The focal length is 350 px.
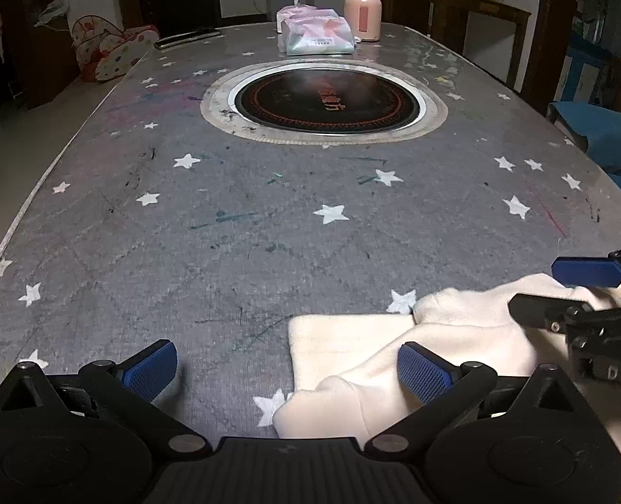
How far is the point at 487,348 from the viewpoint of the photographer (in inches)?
6.20

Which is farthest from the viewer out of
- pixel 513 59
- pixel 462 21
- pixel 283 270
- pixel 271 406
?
pixel 462 21

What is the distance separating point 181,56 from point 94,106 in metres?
2.219

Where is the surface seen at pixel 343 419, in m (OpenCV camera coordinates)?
(0.014, 0.068, 0.130)

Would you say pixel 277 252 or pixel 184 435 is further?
pixel 277 252

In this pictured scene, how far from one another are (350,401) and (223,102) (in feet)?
1.278

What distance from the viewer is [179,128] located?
0.356 meters

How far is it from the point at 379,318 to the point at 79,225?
0.248 metres

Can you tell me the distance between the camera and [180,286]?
205 millimetres

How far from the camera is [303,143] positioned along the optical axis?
12.82 inches

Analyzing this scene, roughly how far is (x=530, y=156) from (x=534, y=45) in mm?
2269

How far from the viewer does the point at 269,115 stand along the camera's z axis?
0.373 m

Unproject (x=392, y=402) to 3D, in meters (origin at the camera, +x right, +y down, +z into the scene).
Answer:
(0.037, 0.065, 0.139)

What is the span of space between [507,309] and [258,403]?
143mm

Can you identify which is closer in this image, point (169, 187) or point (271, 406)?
point (271, 406)

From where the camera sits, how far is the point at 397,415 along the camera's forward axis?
0.445 ft

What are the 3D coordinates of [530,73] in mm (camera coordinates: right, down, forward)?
(1548, -1237, 1829)

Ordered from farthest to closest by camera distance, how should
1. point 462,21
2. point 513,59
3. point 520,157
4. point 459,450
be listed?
point 462,21 → point 513,59 → point 520,157 → point 459,450

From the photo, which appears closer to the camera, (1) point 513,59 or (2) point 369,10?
(2) point 369,10

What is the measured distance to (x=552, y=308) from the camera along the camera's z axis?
14.8 cm

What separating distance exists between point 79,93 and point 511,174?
3448 mm

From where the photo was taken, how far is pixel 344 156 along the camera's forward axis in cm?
30.9

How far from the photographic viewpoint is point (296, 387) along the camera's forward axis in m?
0.154
